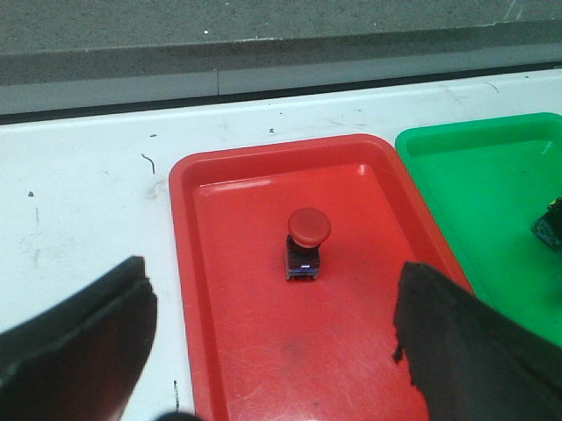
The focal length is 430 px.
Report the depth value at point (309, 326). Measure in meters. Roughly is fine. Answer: 0.39 m
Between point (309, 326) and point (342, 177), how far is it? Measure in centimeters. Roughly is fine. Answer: 19 cm
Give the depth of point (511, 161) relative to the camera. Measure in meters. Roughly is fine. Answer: 0.55 m
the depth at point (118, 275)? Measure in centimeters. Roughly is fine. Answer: 9 cm
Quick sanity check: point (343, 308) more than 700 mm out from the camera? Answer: Nope
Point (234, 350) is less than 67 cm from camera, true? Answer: Yep
